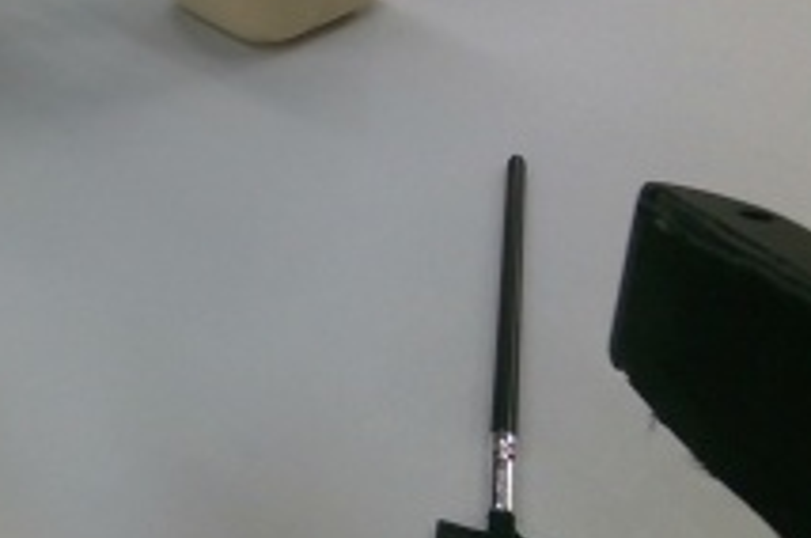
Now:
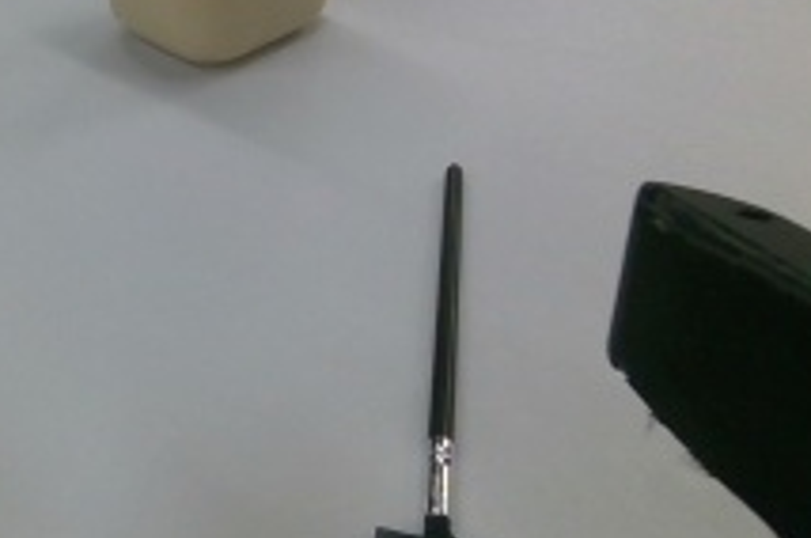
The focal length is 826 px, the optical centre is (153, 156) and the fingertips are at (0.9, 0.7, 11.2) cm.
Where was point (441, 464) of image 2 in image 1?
[505, 459]
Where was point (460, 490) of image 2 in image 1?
[524, 487]
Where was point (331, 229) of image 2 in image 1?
[387, 217]
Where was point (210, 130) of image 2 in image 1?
[260, 114]
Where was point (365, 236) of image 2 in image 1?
[423, 226]
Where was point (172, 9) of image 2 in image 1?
out of view
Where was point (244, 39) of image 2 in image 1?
[299, 20]
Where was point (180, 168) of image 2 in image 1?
[232, 149]
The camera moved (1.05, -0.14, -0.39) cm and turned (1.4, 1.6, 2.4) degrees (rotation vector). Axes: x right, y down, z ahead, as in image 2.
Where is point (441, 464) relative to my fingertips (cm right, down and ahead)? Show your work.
Match in image 1: (505, 459)
Lens distortion: small
Without the rotation = (505, 459) rotated by (-1.4, -1.6, -2.4) degrees = (494, 464)
Shift in x = 494 - 441 = 53 px
Pixels from centre = 494 - 153 = 341 px
Depth = (focal length × move right - pixels from centre × move ahead) / shift = (826 × 1.05 - 341 × (-0.39)) / 53 = (867.3 - (-132.99)) / 53 = 1000.29 / 53 = 18.9 cm
Right of the camera = (x - centre x) × depth / focal length = (441 - 153) × 18.9 / 826 = 6.6 cm
Down from the camera = (y - centre y) × depth / focal length = (464 - 156) × 18.9 / 826 = 7.0 cm
From the fingertips = (right, down, depth) - fingertips = (6.6, 7.0, 18.9) - (0.9, 0.7, 11.2) = (5.7, 6.3, 7.7) cm
Would closing now pinch that exact spot? no
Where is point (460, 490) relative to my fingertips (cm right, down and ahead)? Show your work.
Match in image 1: (524, 487)
Lens distortion: small
Without the rotation = (524, 487) rotated by (-1.4, -1.6, -2.4) degrees = (514, 491)
Shift in x = 514 - 460 = 54 px
Pixels from centre = 514 - 153 = 361 px
Depth = (focal length × move right - pixels from centre × move ahead) / shift = (826 × 1.05 - 361 × (-0.39)) / 54 = (867.3 - (-140.79)) / 54 = 1008.09 / 54 = 18.7 cm
Right of the camera = (x - centre x) × depth / focal length = (460 - 153) × 18.7 / 826 = 7.0 cm
Down from the camera = (y - centre y) × depth / focal length = (490 - 156) × 18.7 / 826 = 7.6 cm
From the fingertips = (right, down, depth) - fingertips = (7.0, 7.6, 18.7) - (0.9, 0.7, 11.2) = (6.1, 6.9, 7.5) cm
Would closing now pinch that exact spot? no
